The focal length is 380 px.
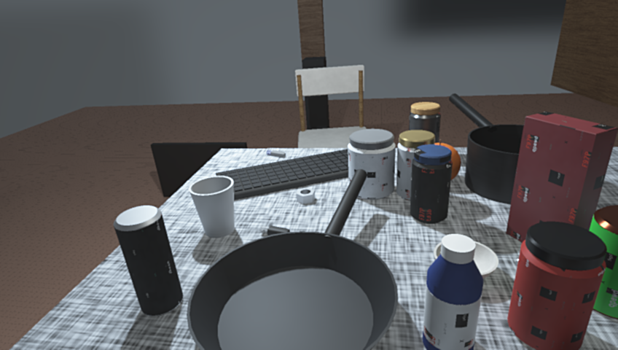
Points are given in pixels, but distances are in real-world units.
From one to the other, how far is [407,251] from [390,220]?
9.1cm

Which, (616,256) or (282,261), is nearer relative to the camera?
(616,256)

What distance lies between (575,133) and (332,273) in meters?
0.35

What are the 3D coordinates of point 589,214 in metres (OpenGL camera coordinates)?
(0.361, -0.050, -0.490)

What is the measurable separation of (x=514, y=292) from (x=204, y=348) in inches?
12.85

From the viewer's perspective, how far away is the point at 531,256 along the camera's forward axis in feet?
1.22

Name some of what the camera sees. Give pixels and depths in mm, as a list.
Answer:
- plug [273,230]: 621 mm
- jar [431,183]: 592 mm
- box [559,171]: 485 mm

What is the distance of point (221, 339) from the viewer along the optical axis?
434 mm

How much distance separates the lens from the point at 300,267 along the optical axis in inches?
21.36

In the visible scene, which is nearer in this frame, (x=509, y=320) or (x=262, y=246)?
(x=509, y=320)

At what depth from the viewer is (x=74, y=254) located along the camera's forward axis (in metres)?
2.19

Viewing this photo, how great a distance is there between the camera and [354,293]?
487 mm

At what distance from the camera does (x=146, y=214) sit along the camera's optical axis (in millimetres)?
444

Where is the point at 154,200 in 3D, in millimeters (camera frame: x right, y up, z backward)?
(-1115, -186, -2741)

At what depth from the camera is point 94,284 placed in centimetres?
54.7

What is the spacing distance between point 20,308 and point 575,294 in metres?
2.23

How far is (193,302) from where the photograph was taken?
0.44 metres

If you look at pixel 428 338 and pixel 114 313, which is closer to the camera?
pixel 428 338
